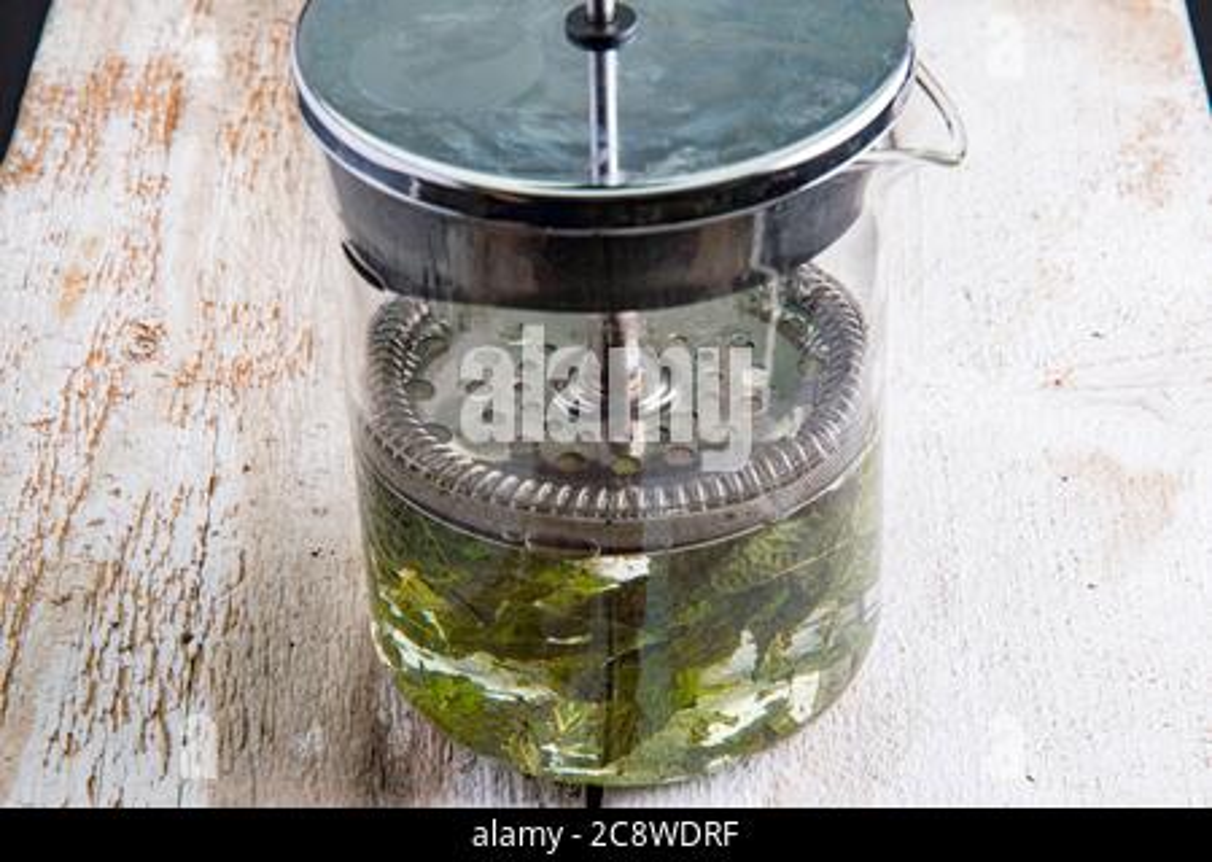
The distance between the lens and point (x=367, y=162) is 59.7 centimeters.
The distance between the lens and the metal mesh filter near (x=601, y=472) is 63.7 centimeters.
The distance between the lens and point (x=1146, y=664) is 69.3 centimeters.
